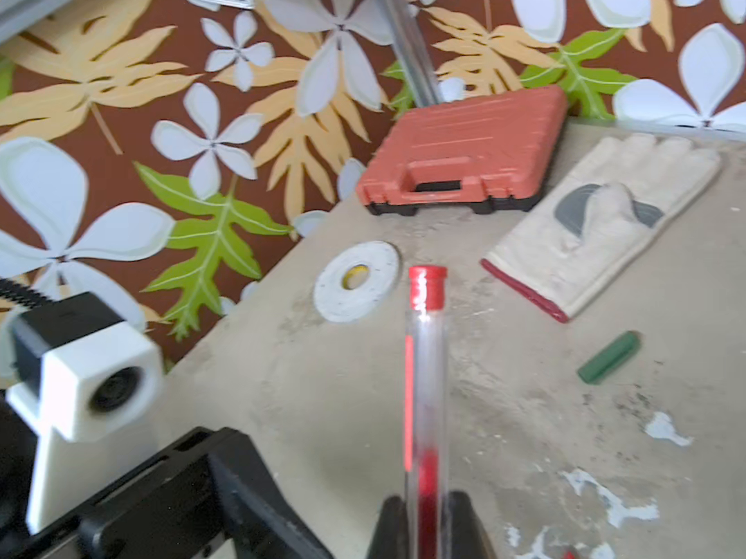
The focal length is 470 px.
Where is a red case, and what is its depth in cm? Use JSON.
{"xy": [468, 150], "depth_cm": 60.1}
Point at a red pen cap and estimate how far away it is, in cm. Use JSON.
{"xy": [427, 274], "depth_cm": 9.2}
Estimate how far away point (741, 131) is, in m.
0.542
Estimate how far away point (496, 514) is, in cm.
36.2
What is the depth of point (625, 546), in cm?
31.6
